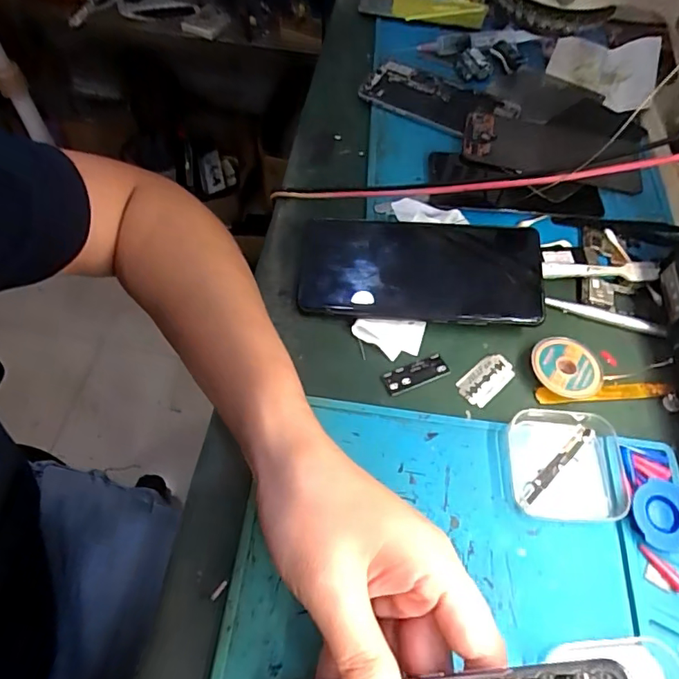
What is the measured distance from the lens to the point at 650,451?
31.4cm

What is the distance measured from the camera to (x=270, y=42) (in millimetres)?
888

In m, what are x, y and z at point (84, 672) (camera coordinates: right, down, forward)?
(-0.203, 0.266, 0.414)

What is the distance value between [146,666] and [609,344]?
1.116ft

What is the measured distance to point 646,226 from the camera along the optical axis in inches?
15.79

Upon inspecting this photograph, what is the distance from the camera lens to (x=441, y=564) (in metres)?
0.21

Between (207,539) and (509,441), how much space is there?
0.18m

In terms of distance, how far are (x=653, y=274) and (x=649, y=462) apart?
5.56 inches

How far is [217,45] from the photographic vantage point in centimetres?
90.6

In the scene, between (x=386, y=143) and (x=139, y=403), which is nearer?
(x=386, y=143)

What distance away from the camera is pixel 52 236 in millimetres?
315

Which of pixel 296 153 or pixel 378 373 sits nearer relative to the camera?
pixel 378 373

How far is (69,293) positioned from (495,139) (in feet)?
3.21

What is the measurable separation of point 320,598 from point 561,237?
0.32 meters

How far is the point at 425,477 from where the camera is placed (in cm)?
30.2

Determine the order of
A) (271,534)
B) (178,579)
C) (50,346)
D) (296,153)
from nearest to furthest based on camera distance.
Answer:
(271,534), (178,579), (296,153), (50,346)

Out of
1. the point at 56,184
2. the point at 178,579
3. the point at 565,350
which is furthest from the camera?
the point at 565,350

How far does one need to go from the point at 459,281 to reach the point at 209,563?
0.23 meters

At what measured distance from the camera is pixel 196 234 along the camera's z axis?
31.6 centimetres

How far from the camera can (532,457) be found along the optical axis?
0.31 meters

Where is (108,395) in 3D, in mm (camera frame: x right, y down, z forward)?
(-501, 122, 1122)

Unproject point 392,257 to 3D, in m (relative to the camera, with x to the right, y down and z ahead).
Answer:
(0.037, -0.057, 0.358)
